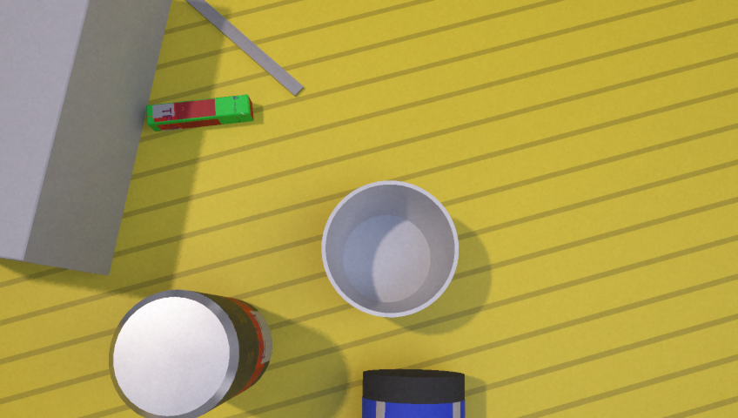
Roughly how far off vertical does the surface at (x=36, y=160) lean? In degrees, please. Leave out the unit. 90
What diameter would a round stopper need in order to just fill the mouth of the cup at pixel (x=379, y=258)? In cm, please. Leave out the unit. 7.8
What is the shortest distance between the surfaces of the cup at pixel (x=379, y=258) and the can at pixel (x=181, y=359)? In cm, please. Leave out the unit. 5.3
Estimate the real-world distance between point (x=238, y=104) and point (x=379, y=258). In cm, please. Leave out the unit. 14.8
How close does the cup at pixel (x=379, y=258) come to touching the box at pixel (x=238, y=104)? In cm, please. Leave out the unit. 10.2
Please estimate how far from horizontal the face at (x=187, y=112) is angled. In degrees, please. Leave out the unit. 0
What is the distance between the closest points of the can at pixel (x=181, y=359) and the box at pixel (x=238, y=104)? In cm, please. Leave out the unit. 12.6
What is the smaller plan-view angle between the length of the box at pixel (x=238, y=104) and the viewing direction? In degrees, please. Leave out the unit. 82
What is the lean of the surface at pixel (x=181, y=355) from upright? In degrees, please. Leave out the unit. 90
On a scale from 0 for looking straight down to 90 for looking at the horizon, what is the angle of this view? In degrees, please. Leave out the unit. 10
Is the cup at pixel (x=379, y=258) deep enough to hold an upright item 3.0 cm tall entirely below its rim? Yep.
